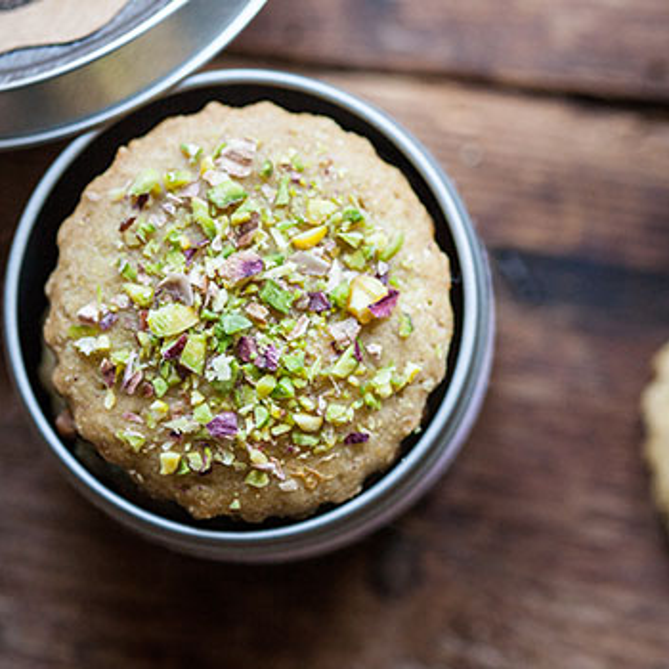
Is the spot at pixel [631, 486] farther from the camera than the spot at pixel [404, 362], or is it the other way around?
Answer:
the spot at pixel [631, 486]
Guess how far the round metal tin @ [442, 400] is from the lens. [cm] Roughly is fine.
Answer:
about 26 cm
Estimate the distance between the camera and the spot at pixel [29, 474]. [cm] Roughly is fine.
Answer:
about 30 cm
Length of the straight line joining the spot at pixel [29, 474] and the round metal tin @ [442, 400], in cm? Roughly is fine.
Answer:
about 9 cm
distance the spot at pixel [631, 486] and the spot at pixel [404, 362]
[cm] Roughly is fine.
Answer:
about 8 cm
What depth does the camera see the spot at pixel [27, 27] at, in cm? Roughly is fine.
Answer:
about 25 cm
